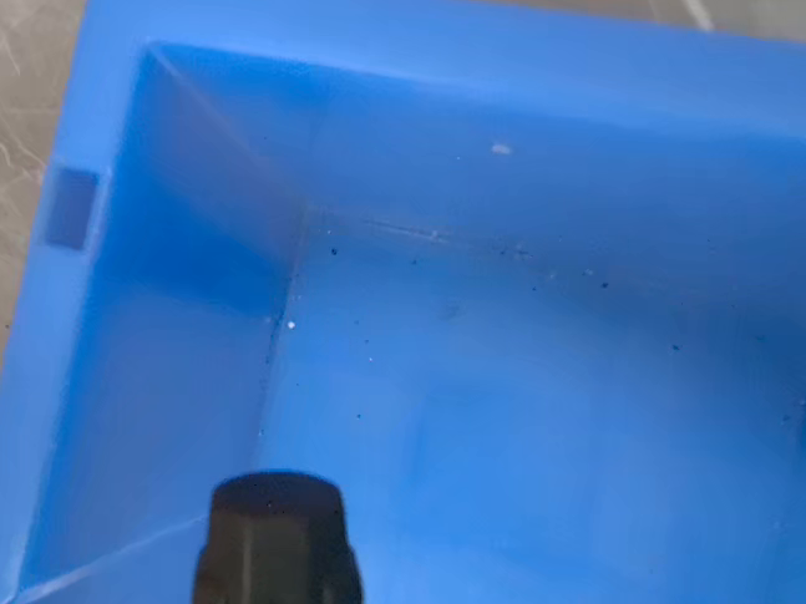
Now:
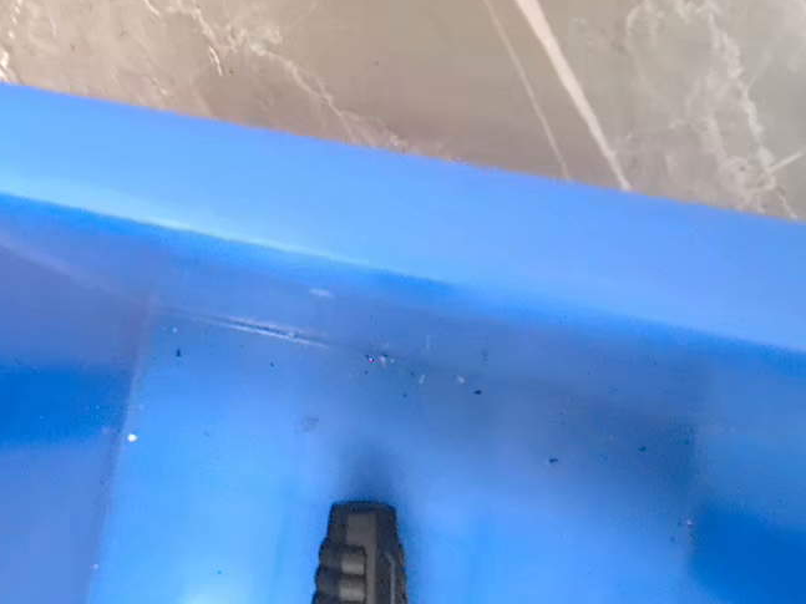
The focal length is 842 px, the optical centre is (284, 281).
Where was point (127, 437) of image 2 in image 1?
[287, 325]
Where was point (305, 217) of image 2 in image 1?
[509, 68]
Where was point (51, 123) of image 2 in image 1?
[305, 4]
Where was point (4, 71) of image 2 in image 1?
hidden
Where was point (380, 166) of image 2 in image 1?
[569, 27]
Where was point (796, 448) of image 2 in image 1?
out of view
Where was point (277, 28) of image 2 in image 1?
out of view
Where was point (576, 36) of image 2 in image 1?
out of view
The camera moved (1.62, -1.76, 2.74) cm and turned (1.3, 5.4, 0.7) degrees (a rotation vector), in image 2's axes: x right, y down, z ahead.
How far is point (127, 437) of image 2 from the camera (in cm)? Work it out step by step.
Same point in image 1: (287, 325)
Lens distortion: small, but non-square pixels can throw off triangulation
Depth ≈ 19.6 cm
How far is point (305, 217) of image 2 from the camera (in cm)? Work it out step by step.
Same point in image 1: (509, 68)
Lens distortion: small, but non-square pixels can throw off triangulation
Depth ≈ 8.4 cm
